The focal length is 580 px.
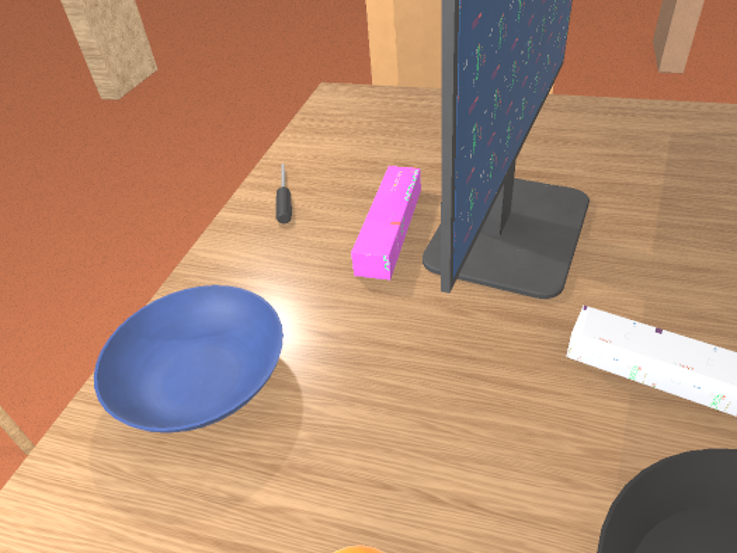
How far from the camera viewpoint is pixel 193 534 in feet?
1.595

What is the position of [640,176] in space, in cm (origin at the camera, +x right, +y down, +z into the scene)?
(38.4, -14.2, 81.0)

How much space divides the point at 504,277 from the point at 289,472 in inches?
12.66

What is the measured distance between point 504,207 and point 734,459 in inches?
14.24

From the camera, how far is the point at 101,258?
84.34 inches

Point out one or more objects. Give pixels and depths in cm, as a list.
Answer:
- box [695,371]: 51.7 cm
- screwdriver [282,201]: 79.8 cm
- monitor [499,108]: 50.7 cm
- bowl [188,358]: 62.3 cm

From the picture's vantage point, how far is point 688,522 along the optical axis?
0.455 metres

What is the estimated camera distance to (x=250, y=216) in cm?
81.3

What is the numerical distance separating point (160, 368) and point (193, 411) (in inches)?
2.91

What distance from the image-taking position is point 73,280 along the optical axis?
6.778ft

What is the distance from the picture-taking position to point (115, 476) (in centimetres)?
53.1

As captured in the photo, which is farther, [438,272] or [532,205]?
[532,205]

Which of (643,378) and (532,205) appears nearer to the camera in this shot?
(643,378)

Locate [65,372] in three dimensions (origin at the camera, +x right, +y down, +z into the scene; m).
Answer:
(-0.906, 0.287, 1.750)

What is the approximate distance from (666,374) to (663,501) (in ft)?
0.410

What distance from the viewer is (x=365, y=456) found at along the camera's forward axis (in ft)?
1.722

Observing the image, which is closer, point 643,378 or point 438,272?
point 643,378

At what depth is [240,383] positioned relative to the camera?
1.941ft
